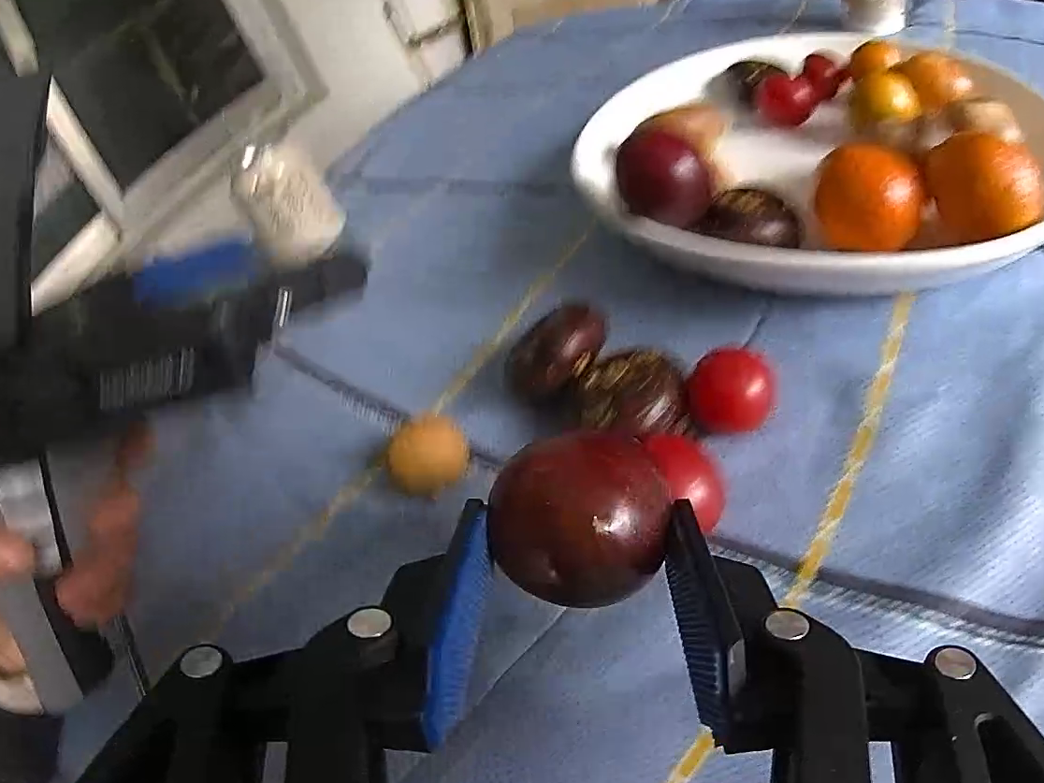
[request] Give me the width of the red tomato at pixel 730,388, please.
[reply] 1.1 in
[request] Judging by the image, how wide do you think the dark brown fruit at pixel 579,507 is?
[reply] 1.5 in
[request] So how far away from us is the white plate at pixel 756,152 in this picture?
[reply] 11.2 in
